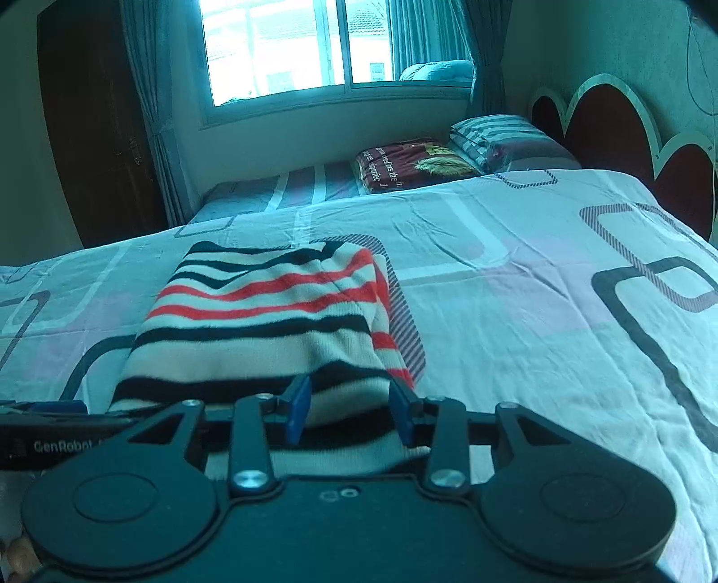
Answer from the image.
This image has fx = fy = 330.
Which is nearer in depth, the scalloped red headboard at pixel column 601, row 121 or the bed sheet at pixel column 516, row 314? The bed sheet.
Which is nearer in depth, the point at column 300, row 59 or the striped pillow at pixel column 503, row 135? The striped pillow at pixel column 503, row 135.
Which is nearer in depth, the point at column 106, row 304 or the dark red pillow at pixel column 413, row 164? The point at column 106, row 304.
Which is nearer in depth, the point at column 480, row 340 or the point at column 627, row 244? The point at column 480, row 340.
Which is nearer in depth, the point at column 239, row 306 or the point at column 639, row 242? The point at column 239, row 306.
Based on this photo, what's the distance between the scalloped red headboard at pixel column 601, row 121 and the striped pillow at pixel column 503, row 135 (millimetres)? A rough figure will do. 543 mm.
